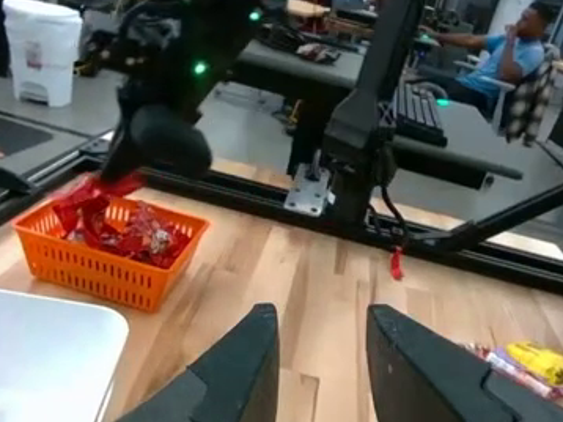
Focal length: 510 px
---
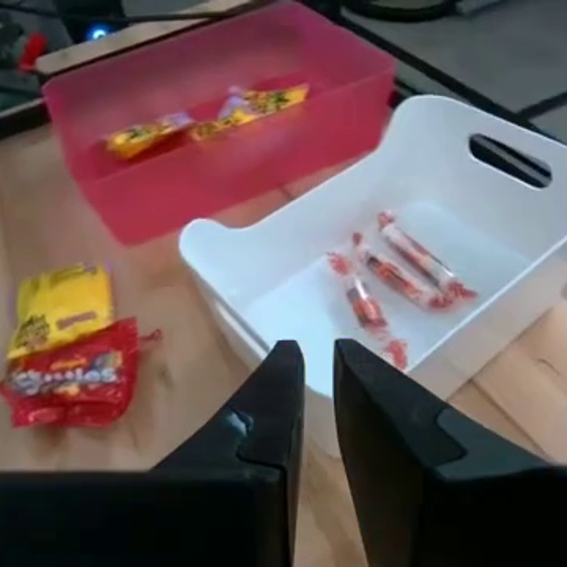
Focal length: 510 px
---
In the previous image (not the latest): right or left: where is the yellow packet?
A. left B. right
B. right
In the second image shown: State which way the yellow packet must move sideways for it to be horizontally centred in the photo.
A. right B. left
A. right
